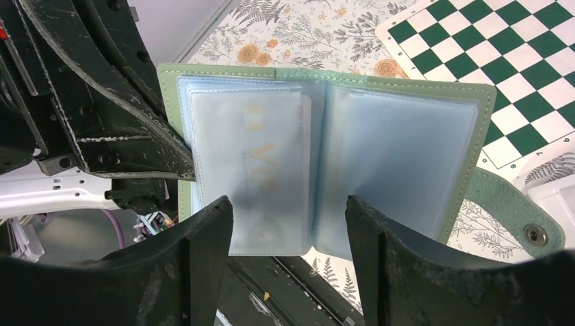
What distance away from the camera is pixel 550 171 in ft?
1.278

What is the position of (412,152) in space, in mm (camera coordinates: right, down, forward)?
(58, -7, 138)

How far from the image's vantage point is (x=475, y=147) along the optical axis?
0.135 m

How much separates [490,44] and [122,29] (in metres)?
0.519

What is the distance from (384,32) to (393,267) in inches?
20.89

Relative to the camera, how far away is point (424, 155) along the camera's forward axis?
5.42 inches

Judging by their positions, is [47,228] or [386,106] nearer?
[386,106]

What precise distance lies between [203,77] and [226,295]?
0.421 metres

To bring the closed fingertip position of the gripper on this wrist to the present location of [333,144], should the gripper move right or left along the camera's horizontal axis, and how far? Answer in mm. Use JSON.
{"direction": "right", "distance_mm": 22}

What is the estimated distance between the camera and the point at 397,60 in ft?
1.635

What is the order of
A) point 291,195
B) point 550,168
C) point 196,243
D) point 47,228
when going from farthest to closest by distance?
1. point 47,228
2. point 550,168
3. point 291,195
4. point 196,243

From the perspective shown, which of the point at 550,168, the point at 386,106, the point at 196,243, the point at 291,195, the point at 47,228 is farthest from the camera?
the point at 47,228

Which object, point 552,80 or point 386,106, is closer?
point 386,106

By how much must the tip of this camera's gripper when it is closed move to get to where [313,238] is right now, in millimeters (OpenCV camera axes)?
(14, 23, 19)

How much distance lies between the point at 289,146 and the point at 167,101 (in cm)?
6.5

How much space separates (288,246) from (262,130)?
2.67 inches

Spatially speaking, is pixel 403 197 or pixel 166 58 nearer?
pixel 403 197

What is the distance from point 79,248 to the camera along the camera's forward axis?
0.593 m

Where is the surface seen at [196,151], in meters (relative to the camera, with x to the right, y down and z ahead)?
(-0.047, -0.008, 0.147)

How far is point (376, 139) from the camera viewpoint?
0.138 metres

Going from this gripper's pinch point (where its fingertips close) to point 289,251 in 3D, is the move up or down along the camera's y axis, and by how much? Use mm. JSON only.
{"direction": "down", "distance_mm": 30}

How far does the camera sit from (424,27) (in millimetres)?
500

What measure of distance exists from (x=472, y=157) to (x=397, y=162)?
3.4 centimetres

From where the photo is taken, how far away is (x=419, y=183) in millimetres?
143

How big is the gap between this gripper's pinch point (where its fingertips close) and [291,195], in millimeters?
5

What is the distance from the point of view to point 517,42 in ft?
1.468

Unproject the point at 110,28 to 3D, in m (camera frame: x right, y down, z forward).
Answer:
(-0.100, -0.077, 0.162)
